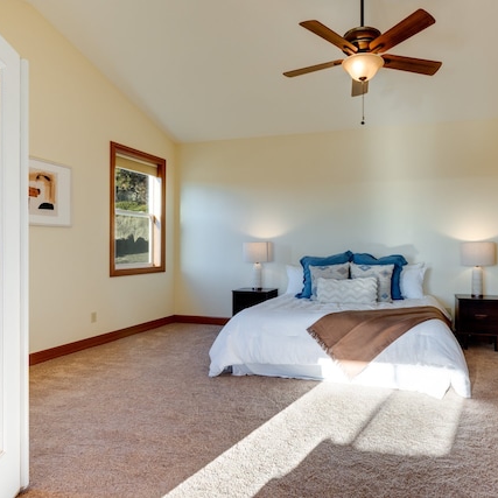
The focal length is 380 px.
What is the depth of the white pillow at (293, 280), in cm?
468.0
